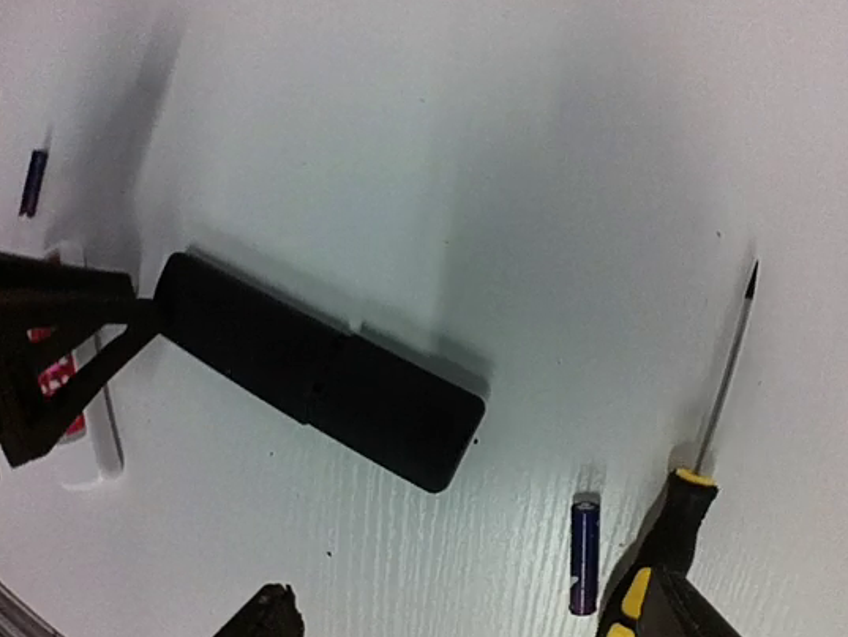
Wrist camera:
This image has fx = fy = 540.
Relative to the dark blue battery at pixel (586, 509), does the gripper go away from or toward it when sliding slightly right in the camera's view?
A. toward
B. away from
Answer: A
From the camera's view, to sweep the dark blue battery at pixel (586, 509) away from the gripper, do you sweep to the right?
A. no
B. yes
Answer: B
